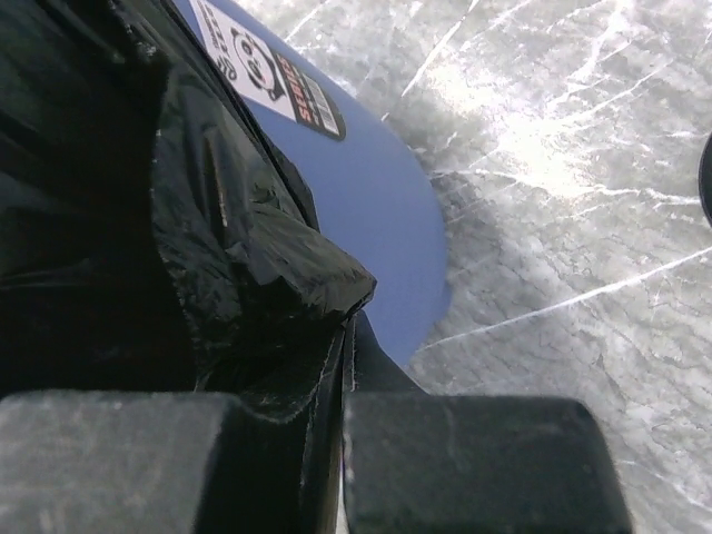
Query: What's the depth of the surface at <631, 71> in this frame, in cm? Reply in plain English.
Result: It's roughly 24.6 centimetres from the lens.
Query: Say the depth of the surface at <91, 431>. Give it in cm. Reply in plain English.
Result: Depth: 3.2 centimetres.
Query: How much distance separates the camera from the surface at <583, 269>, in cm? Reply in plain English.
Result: Close to 25.5 centimetres.
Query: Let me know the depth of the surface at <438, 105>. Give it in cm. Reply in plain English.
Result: It's about 30.5 centimetres away.
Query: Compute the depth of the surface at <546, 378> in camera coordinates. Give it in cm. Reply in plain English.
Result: 26.3 centimetres or so.
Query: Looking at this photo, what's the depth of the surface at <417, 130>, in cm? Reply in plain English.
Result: I'd say 31.2 centimetres.
